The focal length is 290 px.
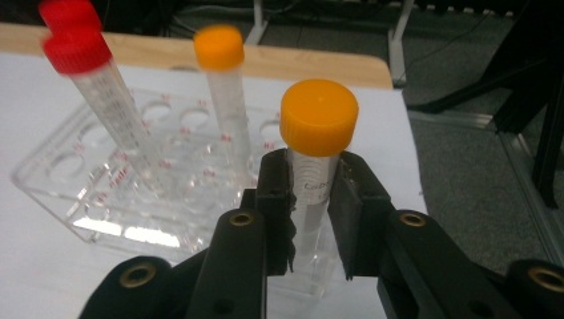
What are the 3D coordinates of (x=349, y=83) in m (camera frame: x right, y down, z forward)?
(0.079, -0.089, 0.337)

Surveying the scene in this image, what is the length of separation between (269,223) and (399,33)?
1649 mm

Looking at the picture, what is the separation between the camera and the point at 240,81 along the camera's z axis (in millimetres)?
138

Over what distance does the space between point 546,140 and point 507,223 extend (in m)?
0.29

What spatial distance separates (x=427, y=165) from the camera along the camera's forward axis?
1.05 m

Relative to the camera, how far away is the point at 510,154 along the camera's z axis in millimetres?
1064

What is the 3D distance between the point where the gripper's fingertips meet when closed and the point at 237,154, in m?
0.05

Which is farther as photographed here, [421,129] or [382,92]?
[421,129]

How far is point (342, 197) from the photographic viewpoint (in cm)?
8.3

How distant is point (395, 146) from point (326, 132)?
0.671 feet

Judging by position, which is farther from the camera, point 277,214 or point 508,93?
point 508,93

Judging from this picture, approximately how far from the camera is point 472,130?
45.58 inches

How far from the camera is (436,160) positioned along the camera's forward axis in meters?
1.06

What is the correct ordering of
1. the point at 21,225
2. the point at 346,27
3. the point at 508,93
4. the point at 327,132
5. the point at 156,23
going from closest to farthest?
1. the point at 327,132
2. the point at 21,225
3. the point at 508,93
4. the point at 156,23
5. the point at 346,27

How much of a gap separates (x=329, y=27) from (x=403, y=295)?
179.9 centimetres

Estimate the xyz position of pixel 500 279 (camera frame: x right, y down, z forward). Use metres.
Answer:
(0.047, 0.026, 0.061)

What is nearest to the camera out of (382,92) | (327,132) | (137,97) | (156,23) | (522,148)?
(327,132)

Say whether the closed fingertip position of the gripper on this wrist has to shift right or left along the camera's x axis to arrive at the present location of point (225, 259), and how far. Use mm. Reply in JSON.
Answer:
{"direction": "left", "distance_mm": 20}

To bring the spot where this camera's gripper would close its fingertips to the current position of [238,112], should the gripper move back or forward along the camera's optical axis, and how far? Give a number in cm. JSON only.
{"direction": "forward", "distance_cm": 3.6}

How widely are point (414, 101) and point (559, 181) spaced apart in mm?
566

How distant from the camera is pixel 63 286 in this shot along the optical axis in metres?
0.17

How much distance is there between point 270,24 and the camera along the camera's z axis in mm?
1676

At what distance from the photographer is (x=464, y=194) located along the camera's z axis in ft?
3.17

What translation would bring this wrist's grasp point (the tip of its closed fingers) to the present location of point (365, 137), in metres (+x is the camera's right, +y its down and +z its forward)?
(0.064, -0.025, 0.141)

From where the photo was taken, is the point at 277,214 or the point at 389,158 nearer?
the point at 277,214

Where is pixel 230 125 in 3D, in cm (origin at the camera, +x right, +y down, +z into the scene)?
(-2.7, -1.8, 15.2)

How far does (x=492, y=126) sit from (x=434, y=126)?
0.23 meters
